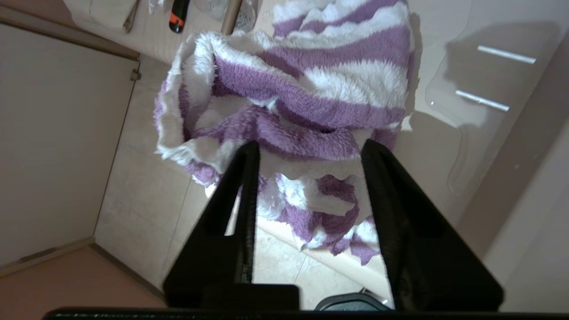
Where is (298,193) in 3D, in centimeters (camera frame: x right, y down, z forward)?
(0.6, 1.5, 14.8)

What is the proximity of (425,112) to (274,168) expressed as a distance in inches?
6.05

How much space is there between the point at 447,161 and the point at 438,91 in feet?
0.183

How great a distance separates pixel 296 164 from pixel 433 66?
0.157 metres

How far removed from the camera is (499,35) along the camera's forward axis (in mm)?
210

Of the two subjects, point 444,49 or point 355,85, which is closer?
point 355,85

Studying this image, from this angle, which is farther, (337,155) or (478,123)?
(478,123)

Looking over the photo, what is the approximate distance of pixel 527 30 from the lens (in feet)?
0.670

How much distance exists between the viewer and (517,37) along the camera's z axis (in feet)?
0.678

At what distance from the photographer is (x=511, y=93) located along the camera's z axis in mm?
210

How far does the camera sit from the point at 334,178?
0.525 feet

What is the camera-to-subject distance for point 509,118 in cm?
21.2

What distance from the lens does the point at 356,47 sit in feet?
0.525

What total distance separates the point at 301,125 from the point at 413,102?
132mm

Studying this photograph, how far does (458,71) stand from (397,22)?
0.282ft

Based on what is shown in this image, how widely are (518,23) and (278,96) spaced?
194 millimetres

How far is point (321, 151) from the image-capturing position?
0.143m

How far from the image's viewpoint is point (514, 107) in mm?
211

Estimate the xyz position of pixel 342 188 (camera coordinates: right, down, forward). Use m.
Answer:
(0.032, 0.013, 0.162)

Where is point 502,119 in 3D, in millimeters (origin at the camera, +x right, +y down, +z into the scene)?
(162, -34, 214)

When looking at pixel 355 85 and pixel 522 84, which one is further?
pixel 522 84
